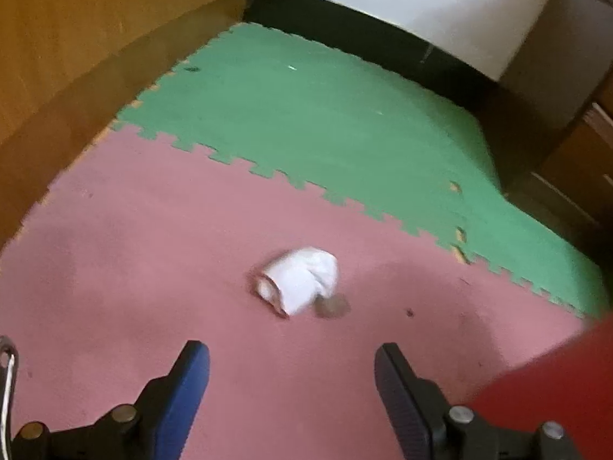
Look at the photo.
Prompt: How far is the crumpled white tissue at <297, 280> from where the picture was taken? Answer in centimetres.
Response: 31.5 centimetres

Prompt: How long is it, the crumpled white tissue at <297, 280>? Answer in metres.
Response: 0.086 metres

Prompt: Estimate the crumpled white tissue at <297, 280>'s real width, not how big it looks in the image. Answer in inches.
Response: 2.2 inches

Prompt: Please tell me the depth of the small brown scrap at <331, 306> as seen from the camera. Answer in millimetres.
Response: 333 millimetres

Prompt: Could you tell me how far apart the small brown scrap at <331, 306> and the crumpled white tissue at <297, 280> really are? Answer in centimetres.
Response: 4.8 centimetres

